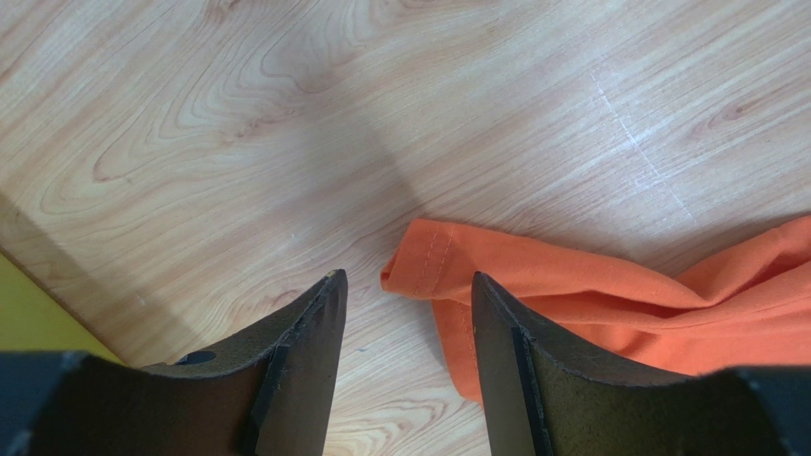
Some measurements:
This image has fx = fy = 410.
### If I wanted my jaws lined up with the orange cloth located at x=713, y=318, how far would I slide sideways?
12.0 cm to the right.

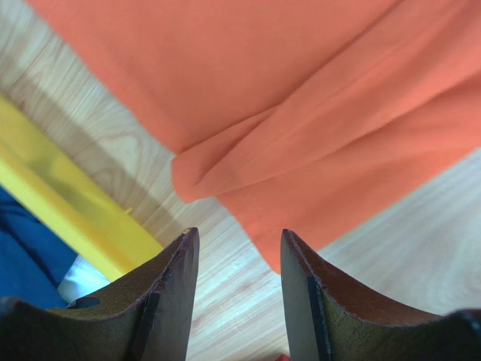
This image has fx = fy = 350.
### If I wanted my jaws lined up with the orange cloth located at x=316, y=101, how far would I slide sideways?
4.2 cm to the right.

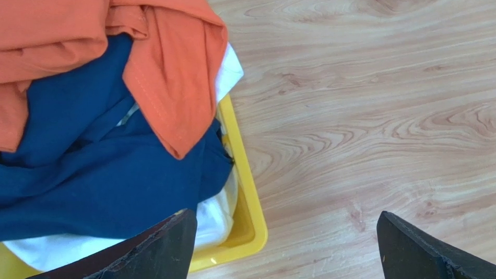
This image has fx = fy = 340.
### If I wanted my jaws lined up with the orange cloth located at x=29, y=33, how far would I slide sideways?
18.5 cm to the left.

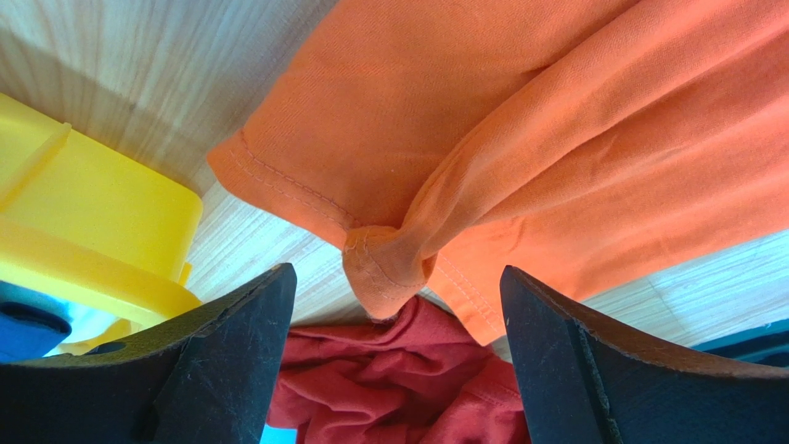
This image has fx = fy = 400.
### If I wanted my jaws lined up with the orange cloth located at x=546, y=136, how far would I slide sideways?
4.9 cm to the right.

